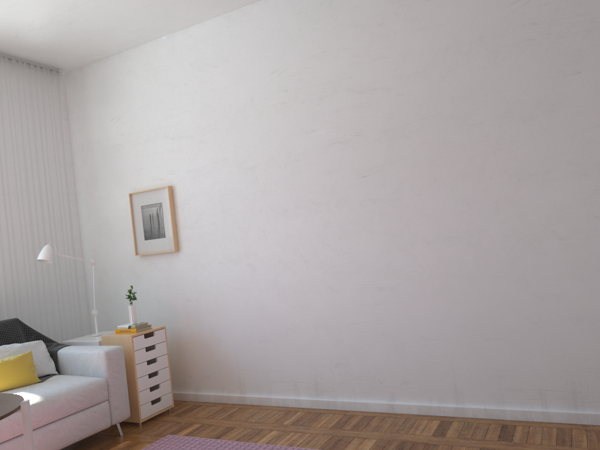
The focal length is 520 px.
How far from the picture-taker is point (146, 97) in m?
4.25

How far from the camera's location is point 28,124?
13.9ft

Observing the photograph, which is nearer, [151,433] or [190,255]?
[151,433]

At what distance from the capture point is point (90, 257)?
4.63m

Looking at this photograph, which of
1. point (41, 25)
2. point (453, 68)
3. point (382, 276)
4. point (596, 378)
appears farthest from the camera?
point (41, 25)

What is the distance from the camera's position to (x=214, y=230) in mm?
3978

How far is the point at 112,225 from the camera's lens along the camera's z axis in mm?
4485

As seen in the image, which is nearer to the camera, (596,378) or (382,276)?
(596,378)

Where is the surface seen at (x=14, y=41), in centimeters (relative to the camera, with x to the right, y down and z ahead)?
(-216, -146, 394)

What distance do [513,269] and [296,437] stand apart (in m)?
1.62

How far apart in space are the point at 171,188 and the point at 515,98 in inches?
102

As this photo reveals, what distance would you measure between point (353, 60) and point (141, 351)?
2.49 meters

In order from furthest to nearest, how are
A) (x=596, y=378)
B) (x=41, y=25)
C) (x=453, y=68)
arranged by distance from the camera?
(x=41, y=25) > (x=453, y=68) > (x=596, y=378)

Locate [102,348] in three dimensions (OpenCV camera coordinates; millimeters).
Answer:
(-1320, 763, 3469)

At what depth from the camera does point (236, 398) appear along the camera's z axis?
3.92 meters

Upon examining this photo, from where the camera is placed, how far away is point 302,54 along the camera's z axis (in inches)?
141

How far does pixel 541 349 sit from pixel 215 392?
7.78 feet

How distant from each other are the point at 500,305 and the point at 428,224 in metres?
0.64

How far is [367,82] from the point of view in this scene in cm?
336

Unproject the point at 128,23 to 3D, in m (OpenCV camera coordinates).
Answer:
(-1.27, -1.56, 3.83)

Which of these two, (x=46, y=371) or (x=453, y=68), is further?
(x=46, y=371)

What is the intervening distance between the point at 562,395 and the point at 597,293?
0.61 meters

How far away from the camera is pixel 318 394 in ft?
11.9
